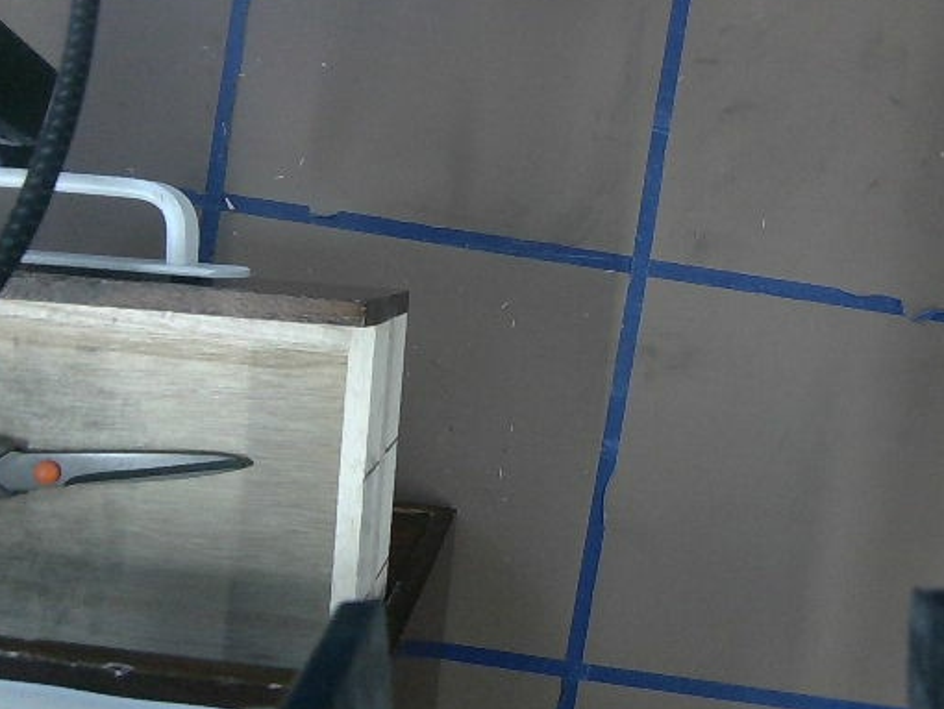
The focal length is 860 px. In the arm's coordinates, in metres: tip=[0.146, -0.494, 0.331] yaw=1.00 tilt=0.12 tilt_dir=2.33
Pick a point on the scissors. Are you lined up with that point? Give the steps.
Scissors: pixel (15, 469)
Spot straight below the gripper: (589, 406)
Error right in the image ~ -0.251 m
Error up in the image ~ -0.008 m
Image right, in the arm's axes = (cos(yaw), sin(yaw)) = (cos(1.00), sin(1.00)) = (0.540, 0.841)
Image up, in the arm's axes = (-sin(yaw), cos(yaw)) = (-0.841, 0.540)
Move = error right * image right + error up * image up = -0.251 * (0.540, 0.841) + (-0.008) * (-0.841, 0.540) = (-0.129, -0.215) m
Target = tip + move = (0.146, -0.494) + (-0.129, -0.215) = (0.017, -0.709) m
Length of the move = sqrt((-0.129)**2 + (-0.215)**2) = 0.251 m
Lined up (within 0.02 m)? 0.251 >= 0.02, so no
